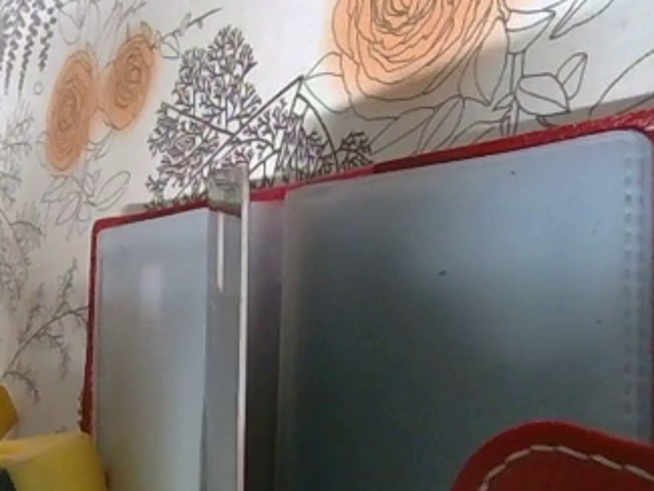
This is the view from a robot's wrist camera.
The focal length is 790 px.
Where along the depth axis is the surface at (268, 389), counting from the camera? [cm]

13.1 cm

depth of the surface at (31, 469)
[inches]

5.4 in

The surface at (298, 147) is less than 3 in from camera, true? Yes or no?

no

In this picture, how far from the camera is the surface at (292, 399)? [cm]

12.8 cm

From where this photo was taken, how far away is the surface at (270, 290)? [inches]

5.3 in

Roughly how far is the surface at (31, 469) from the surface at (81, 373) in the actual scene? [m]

0.077 m

